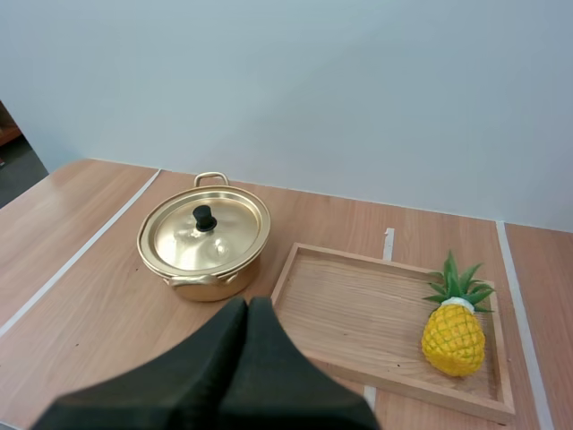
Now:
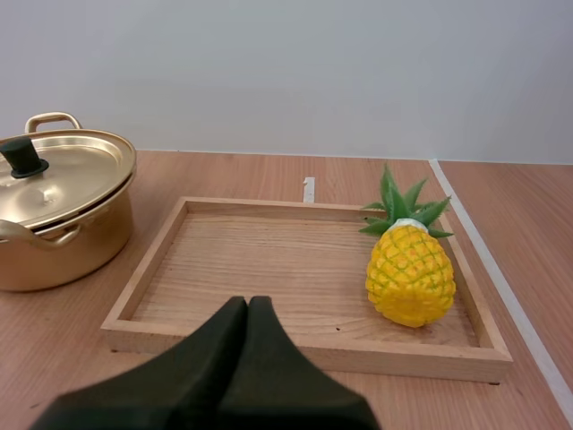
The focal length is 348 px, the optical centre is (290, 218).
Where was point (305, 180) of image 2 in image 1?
[387, 231]
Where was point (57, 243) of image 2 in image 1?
[227, 282]
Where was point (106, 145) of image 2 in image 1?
[250, 204]
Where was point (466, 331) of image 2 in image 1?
[489, 384]
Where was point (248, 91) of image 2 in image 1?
[349, 155]
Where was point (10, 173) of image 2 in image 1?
[195, 226]
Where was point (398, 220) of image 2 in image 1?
[452, 298]
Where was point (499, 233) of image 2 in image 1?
[540, 305]
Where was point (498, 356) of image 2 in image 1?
[505, 409]
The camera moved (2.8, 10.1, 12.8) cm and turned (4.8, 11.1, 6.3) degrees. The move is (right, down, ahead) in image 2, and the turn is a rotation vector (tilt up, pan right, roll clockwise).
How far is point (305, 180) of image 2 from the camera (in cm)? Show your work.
In image 1: (387, 231)
Lens distortion: small
Corrected for the turn = (387, 231) rotated by (-4.8, -11.1, -6.3) degrees = (320, 253)
Parallax in y = 253 - 180 = 73 px
Pixels from centre = 253 - 218 = 35 px
Depth = (focal length * move down - pixels from centre * move ahead) / parallax = (348 * 10.1 - 35 * 12.8) / 73 = (3514.8 - 448) / 73 = 3066.8 / 73 = 42.0 cm
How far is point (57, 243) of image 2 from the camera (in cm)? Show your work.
In image 1: (227, 282)
Lens distortion: small
Corrected for the turn = (227, 282) rotated by (-4.8, -11.1, -6.3) degrees = (162, 328)
Parallax in x = 162 - 57 = 105 px
Pixels from centre = 162 - 290 = -128 px
Depth = (focal length * move right - pixels from centre * move ahead) / parallax = (348 * 2.8 - (-128) * 12.8) / 105 = (974.4 - (-1638.4)) / 105 = 2612.8 / 105 = 24.9 cm
